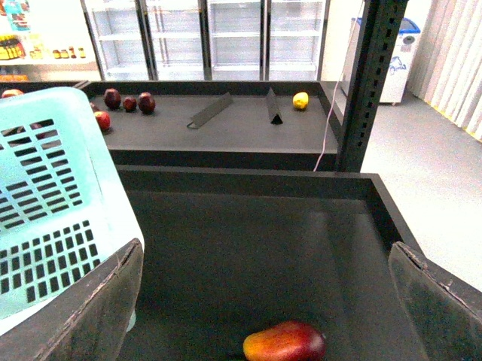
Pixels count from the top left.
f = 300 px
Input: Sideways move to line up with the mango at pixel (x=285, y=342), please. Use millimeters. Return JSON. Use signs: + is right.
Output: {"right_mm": 56}
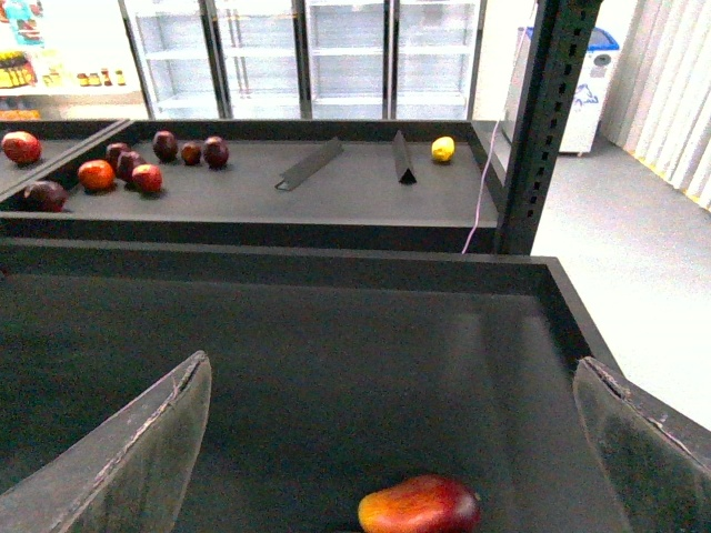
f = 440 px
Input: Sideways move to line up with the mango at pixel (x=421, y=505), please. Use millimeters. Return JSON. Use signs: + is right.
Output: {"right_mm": 57}
